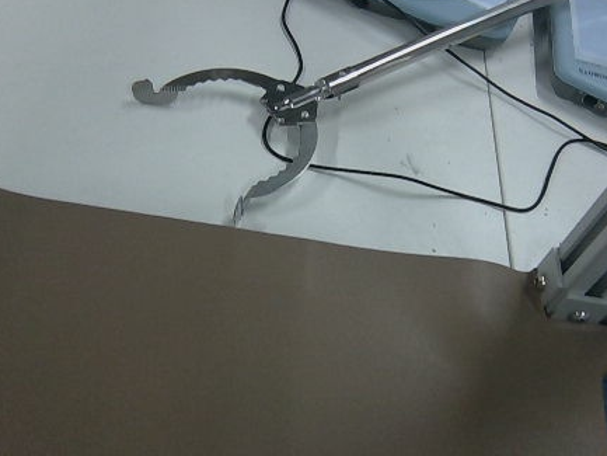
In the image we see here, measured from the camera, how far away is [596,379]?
12.64 inches

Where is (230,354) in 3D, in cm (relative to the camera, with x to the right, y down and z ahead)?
(-3.4, 5.8, 30.5)

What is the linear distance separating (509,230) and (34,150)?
1.213 feet

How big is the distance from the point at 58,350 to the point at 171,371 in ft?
0.16

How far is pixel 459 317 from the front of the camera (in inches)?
13.08

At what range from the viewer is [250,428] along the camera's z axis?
0.932 ft

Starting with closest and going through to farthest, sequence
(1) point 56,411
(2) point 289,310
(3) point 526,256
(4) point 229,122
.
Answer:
1. (1) point 56,411
2. (2) point 289,310
3. (3) point 526,256
4. (4) point 229,122

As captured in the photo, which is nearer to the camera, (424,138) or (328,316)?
(328,316)

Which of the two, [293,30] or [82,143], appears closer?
[82,143]

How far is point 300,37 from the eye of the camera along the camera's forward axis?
0.64m

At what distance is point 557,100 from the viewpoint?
631 mm

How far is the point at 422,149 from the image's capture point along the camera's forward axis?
561 millimetres

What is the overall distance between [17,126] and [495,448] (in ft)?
1.35

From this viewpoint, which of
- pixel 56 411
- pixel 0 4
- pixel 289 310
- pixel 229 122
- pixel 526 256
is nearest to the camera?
pixel 56 411

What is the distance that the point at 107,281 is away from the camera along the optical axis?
31.9 cm

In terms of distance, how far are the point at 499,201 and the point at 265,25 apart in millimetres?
282

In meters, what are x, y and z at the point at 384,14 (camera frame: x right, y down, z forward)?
(0.085, -0.224, 0.682)

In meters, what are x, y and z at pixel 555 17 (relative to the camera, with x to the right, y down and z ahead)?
(0.268, -0.224, 0.678)

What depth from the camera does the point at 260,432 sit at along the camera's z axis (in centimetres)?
28.4

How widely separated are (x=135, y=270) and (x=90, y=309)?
2.9 cm

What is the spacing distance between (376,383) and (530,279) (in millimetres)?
111

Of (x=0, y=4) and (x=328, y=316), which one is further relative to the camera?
(x=0, y=4)

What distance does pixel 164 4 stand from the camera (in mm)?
630
